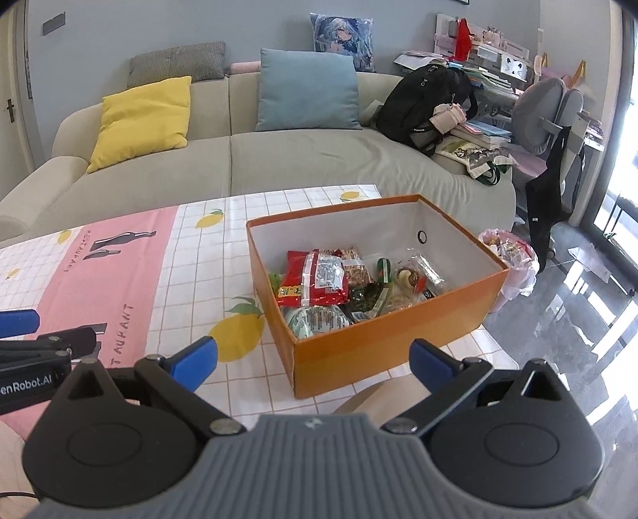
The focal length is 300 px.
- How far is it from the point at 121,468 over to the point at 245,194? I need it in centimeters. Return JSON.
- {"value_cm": 78.5}
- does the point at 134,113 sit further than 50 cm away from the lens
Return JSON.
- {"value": true}
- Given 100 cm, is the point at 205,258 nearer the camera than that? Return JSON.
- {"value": true}
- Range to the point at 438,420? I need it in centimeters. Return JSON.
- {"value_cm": 5.6}
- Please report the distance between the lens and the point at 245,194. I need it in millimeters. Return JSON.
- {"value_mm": 771}
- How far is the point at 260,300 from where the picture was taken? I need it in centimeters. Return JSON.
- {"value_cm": 43.9}
